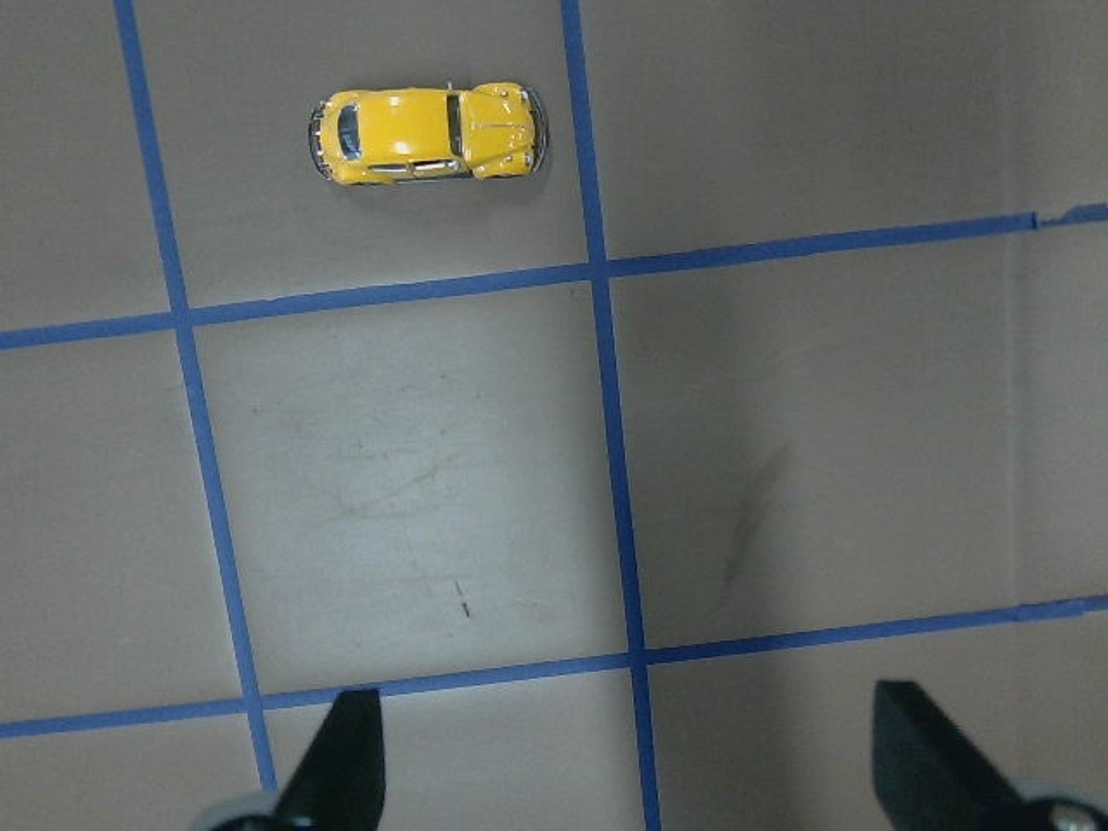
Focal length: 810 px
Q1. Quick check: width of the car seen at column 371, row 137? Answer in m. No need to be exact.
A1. 0.05 m

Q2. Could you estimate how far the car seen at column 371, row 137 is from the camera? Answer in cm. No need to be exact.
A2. 42 cm

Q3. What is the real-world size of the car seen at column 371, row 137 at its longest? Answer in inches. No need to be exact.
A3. 5 in

